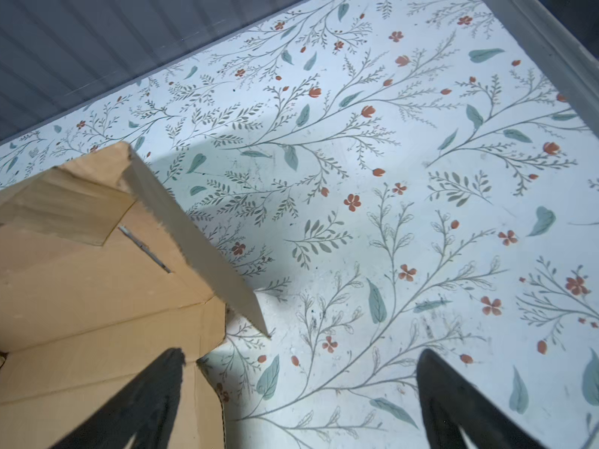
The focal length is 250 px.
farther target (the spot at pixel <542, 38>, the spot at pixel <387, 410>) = The spot at pixel <542, 38>.
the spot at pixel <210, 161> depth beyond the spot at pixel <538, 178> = 109 millimeters.
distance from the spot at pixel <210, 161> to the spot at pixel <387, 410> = 303 millimeters.
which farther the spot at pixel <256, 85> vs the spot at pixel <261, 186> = The spot at pixel <256, 85>.
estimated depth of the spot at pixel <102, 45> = 412 millimeters.
